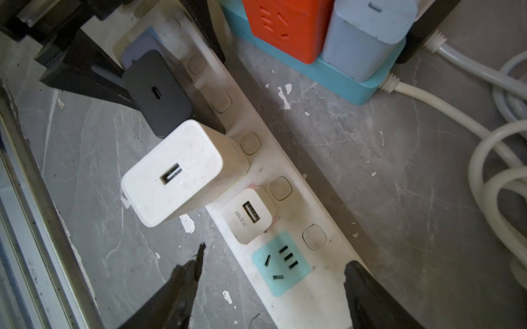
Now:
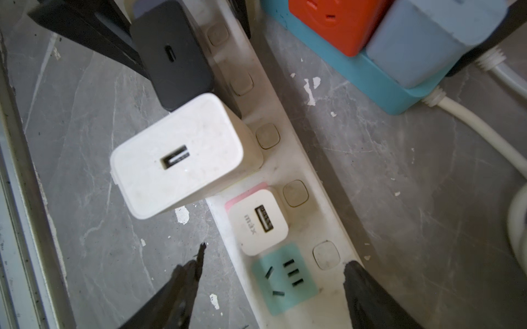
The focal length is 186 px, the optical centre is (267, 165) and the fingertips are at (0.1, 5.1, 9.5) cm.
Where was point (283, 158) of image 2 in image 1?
[265, 160]
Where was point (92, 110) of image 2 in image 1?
[97, 147]
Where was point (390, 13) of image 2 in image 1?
[330, 26]
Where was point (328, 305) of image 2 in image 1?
[322, 279]
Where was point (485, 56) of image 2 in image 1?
[429, 40]
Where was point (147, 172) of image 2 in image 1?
[151, 189]
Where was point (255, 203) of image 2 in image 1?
[242, 200]
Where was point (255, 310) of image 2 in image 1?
[261, 296]
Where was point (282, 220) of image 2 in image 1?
[266, 210]
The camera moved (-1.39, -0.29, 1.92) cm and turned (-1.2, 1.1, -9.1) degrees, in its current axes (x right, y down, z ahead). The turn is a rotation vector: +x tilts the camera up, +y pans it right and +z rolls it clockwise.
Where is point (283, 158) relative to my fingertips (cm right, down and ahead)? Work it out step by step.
Match in image 1: (265, 160)
Lens distortion: small
Corrected for the turn = (265, 160) rotated by (1.2, -1.1, 9.1) degrees = (263, 156)
Shift in x = 263 - 283 = -20 px
Pixels from centre = 263 - 267 = -4 px
Depth = (focal length × move right - pixels from centre × move ahead) / shift = (186 × (-1.39) - (-4) × 1.92) / (-20) = (-258.54 - (-7.68)) / (-20) = -250.86 / (-20) = 12.5 cm
Right of the camera = (x - centre x) × depth / focal length = (283 - 267) × 12.5 / 186 = 1.1 cm
Down from the camera = (y - centre y) × depth / focal length = (158 - 165) × 12.5 / 186 = -0.5 cm
From the fingertips = (right, down, depth) - fingertips = (1.1, -0.5, 12.5) - (0.1, 5.1, 9.5) = (1.0, -5.6, 3.0) cm
Is that point where the fingertips would close? no
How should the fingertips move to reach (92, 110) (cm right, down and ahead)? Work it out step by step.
Match in image 1: (97, 147)
Lens distortion: small
Corrected for the turn = (97, 147) rotated by (1.2, -1.1, 9.1) degrees = (95, 115)
Shift in y = 115 - 110 = 5 px, too small to triangulate
Depth ≈ 18.3 cm
Right of the camera ≈ -17.4 cm
Down from the camera ≈ -5.1 cm
From the fingertips = (right, down, depth) - fingertips = (-17.4, -5.1, 18.3) - (0.1, 5.1, 9.5) = (-17.5, -10.2, 8.8) cm
Is that point where the fingertips would close? no
